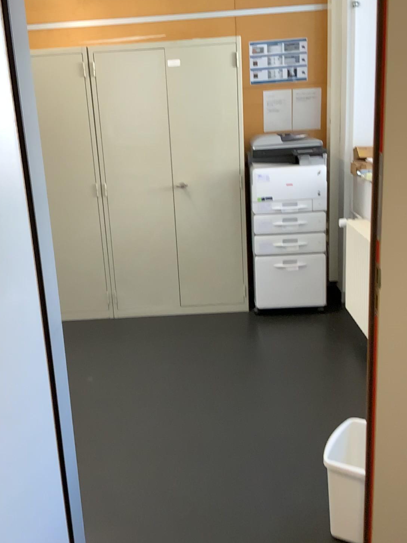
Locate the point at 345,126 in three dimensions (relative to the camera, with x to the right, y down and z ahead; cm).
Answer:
(99, -101, 418)

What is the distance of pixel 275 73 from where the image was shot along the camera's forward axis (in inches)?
172

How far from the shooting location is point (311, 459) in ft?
8.59

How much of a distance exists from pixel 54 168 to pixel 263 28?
181 centimetres

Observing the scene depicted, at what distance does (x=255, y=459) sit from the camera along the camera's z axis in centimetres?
262

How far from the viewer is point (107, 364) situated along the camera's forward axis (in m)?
3.63

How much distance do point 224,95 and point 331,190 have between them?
0.99 metres

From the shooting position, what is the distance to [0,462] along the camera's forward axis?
1452mm

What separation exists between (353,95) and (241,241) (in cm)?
126

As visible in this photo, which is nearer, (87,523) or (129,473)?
(87,523)

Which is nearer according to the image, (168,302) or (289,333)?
(289,333)

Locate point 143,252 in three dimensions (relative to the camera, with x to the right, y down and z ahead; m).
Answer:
(-0.43, -0.14, 4.26)

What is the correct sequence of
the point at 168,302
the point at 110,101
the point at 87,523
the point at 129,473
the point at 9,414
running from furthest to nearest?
the point at 168,302 → the point at 110,101 → the point at 129,473 → the point at 87,523 → the point at 9,414

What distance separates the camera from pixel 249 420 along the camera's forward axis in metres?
2.93

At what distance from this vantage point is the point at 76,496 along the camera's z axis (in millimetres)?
2053

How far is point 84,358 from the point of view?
3.74 metres

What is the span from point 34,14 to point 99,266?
190cm

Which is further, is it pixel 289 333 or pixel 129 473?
pixel 289 333

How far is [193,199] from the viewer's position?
13.6 feet

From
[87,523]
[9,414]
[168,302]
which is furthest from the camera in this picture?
[168,302]

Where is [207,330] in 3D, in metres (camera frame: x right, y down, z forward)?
(0.03, 0.40, 4.09)

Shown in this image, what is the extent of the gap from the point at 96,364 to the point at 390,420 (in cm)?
225

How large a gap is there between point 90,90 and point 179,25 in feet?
2.92
